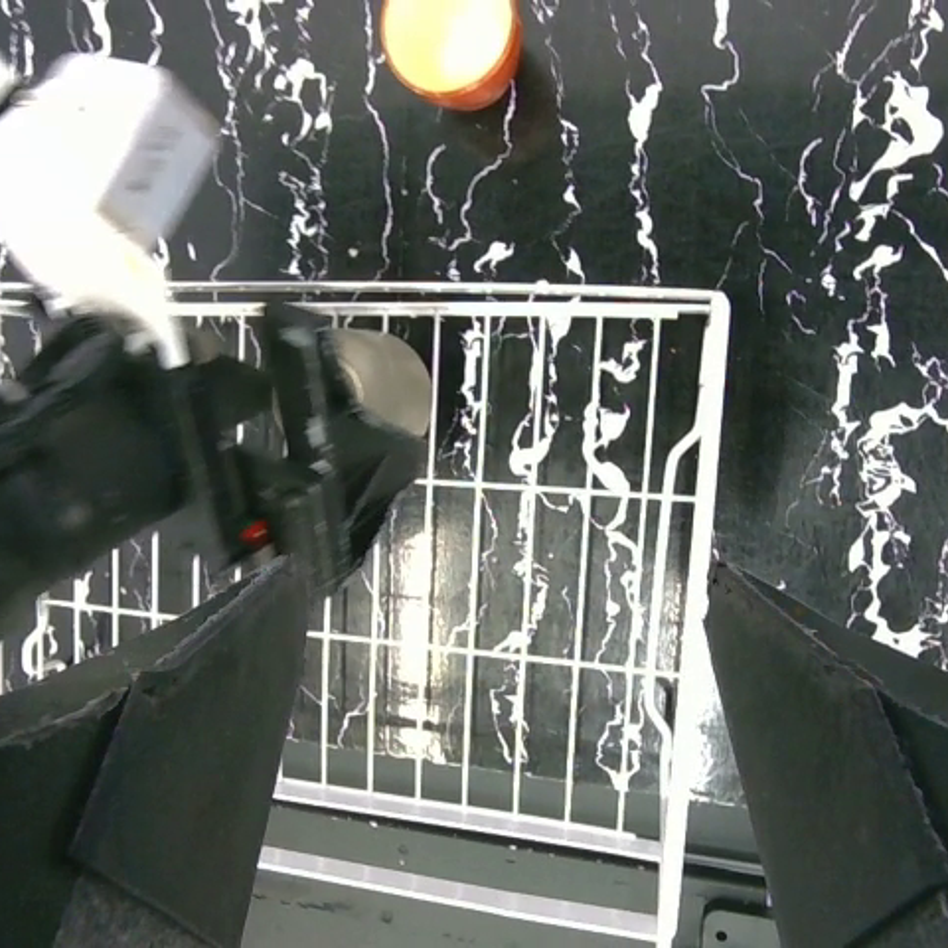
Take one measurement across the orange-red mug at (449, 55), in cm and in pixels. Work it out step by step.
Real span ≈ 6.2 cm
Edge pixels: (384, 55), (518, 55)
Apparent span = 518 - 384 = 134 px
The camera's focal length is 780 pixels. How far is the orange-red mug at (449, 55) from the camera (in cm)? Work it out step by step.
Depth = focal length × real span / apparent span = 780 × 6.2 / 134 = 36.1 cm
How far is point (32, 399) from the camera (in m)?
0.22
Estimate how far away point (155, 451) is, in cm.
23.0
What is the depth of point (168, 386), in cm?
22.2
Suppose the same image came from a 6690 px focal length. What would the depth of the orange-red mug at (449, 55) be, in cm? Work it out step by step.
Depth = focal length × real span / apparent span = 6690 × 6.2 / 134 = 309.5 cm
